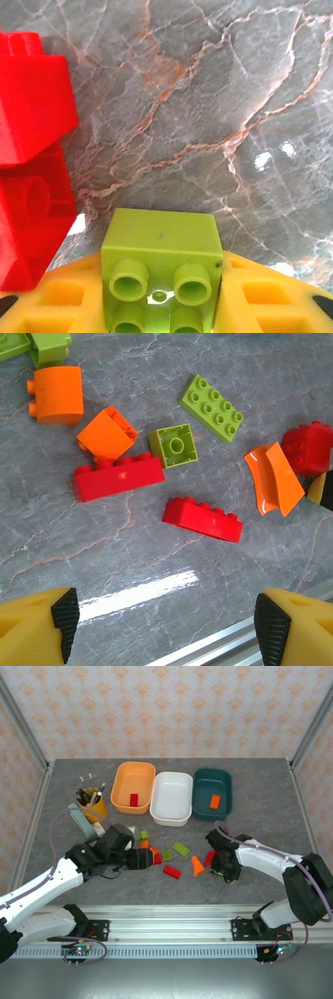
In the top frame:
What is the depth value of the spot at pixel 209,262, in millimetres? A rough figure will do.
about 71 mm

Tell me the distance between the camera and the lime brick at 161,260. Answer in millimetres. A rough figure will do.
about 70 mm

Guess how far the spot at pixel 147,231 is from the lens. Answer in millimetres. A rough figure will do.
about 76 mm

What's the straight distance from the spot at pixel 257,25 over to the lime brick at 161,260, in millimetres? A rough figure will do.
about 65 mm

Is the spot at pixel 164,37 nearer than 50 mm to the camera or not? (yes/no)
no

what is distance of the spot at pixel 200,72 to the camera
Answer in millimetres. A rough figure will do.
about 73 mm

